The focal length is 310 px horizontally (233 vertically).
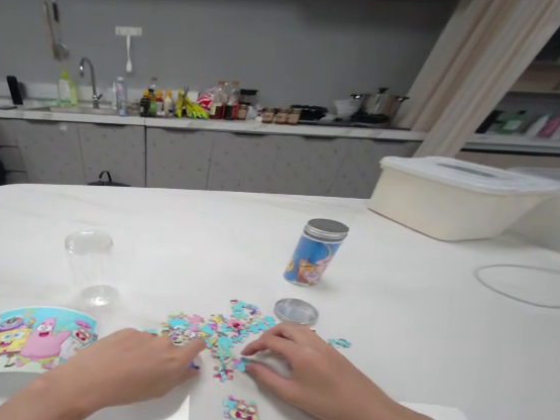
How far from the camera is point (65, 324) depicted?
0.26 m

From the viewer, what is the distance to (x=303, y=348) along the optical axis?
27.2 centimetres

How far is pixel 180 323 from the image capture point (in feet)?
1.10

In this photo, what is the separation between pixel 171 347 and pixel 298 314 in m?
0.21

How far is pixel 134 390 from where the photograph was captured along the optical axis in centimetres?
17.9

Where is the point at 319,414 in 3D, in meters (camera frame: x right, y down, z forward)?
(0.037, 0.215, 0.235)

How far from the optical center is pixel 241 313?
0.39m

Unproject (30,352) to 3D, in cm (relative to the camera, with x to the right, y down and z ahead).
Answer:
(-21.6, 16.4, 20.5)

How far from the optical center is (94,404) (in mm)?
156

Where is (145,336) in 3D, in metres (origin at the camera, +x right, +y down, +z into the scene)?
(-0.108, 0.140, 0.228)

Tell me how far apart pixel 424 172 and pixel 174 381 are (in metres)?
0.72

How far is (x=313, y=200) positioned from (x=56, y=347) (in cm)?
78.3

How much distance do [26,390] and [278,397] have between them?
211 millimetres

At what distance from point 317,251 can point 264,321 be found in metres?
0.15

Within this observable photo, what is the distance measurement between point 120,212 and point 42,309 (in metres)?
0.36

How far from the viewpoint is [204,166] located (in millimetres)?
2098

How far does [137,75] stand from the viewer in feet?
7.27

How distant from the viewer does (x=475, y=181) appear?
74.9cm
